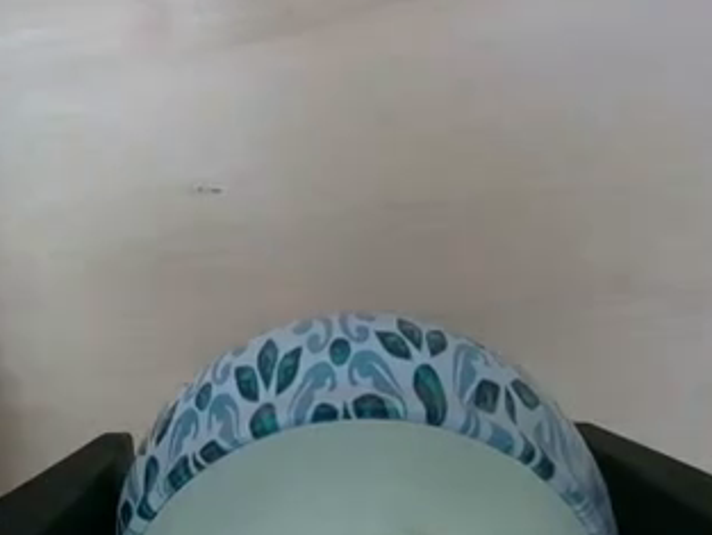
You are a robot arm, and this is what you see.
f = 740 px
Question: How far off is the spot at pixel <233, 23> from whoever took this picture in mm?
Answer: 117

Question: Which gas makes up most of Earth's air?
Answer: Nitrogen makes up most of Earth's air.

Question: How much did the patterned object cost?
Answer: Can't tell from the photo

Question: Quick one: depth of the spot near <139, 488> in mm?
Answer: 78

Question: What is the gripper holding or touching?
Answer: It appears to be holding a round object with a blue and teal patterned side.

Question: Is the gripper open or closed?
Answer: Open around a wide object

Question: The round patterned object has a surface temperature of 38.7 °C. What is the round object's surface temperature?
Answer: The round object's surface temperature is 38.7 °C.

